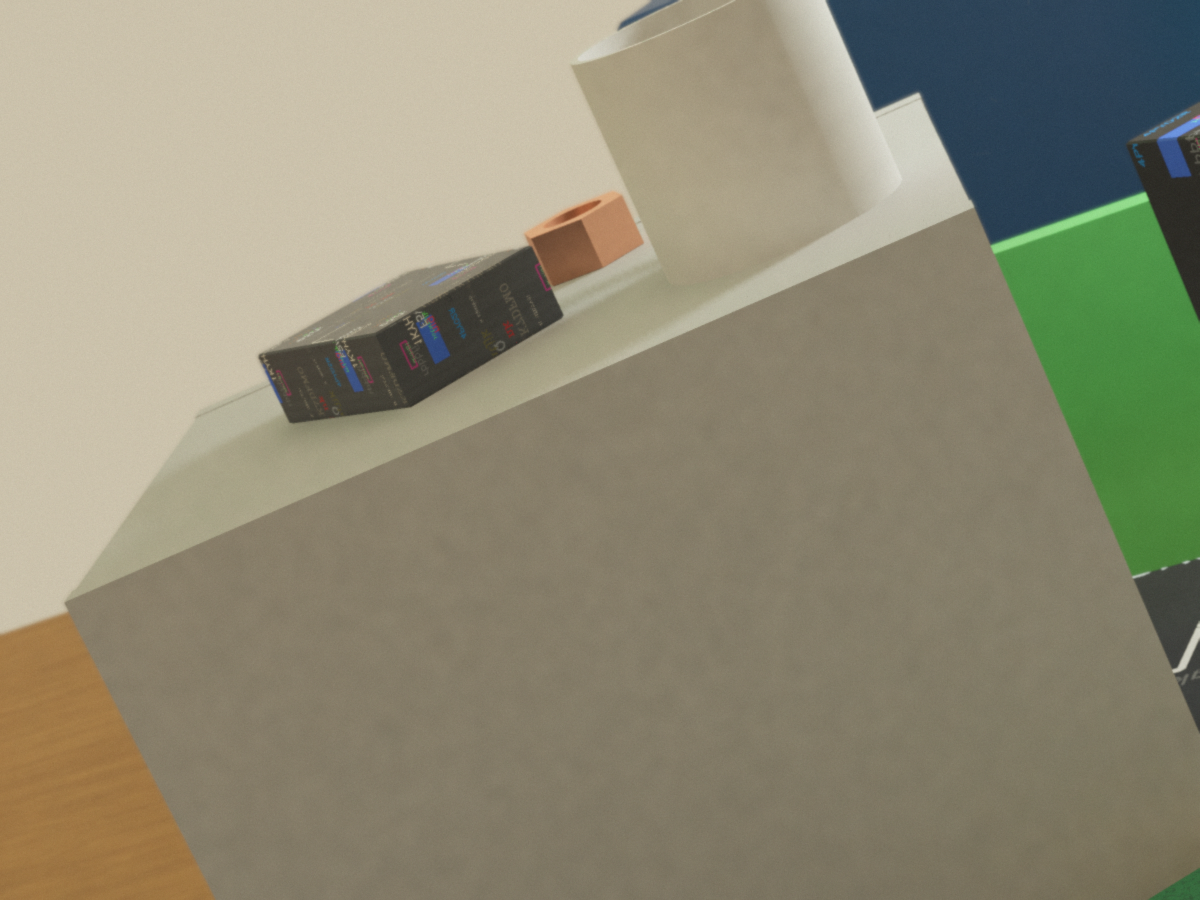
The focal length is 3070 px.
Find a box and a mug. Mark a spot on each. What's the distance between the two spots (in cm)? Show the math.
Box: at (411, 336), depth: about 105.3 cm
Mug: at (736, 130), depth: about 100.9 cm
Gap across the image: about 12.8 cm
Depth gap = 105.3 - 100.9 = 4.4 cm
Distance = sqrt(gap across the image^2 + depth gap^2) = sqrt(12.8^2 + 4.4^2) = 13.5 cm
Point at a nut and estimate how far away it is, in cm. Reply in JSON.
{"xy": [584, 237], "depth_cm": 114.8}
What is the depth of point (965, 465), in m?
0.970
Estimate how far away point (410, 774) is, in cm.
100.2
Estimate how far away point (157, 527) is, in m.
1.048
